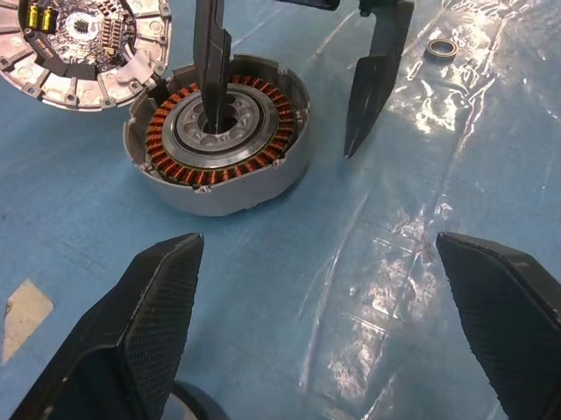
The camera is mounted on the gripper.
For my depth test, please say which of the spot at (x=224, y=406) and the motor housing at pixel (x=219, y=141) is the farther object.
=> That's the motor housing at pixel (x=219, y=141).
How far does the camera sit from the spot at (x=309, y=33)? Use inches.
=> That's 9.9in.
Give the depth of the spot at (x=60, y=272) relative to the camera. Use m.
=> Roughly 0.171m.
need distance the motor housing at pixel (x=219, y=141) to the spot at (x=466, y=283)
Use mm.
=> I get 121mm.
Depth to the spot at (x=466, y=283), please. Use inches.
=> I'd estimate 3.4in.
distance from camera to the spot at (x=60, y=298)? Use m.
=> Looks like 0.163m.
